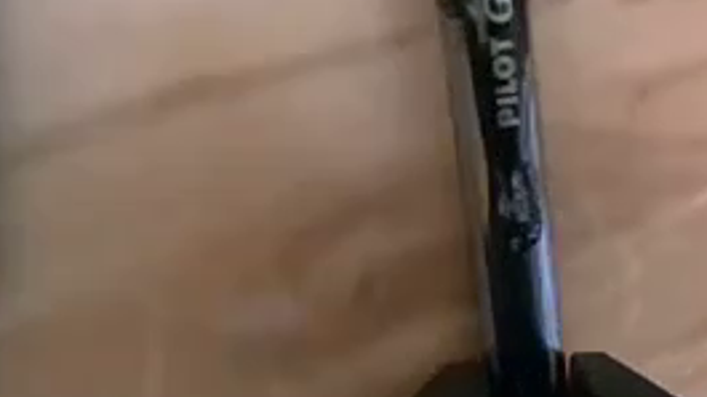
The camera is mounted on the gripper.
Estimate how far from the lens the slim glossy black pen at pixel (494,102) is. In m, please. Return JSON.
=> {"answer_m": 0.08}
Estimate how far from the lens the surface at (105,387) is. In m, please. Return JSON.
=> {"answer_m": 0.09}
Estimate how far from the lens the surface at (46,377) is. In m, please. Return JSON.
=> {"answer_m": 0.08}
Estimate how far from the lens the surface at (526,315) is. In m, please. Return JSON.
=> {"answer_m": 0.09}
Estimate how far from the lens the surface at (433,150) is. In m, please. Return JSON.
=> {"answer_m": 0.09}
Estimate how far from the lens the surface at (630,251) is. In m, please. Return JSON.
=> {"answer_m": 0.10}
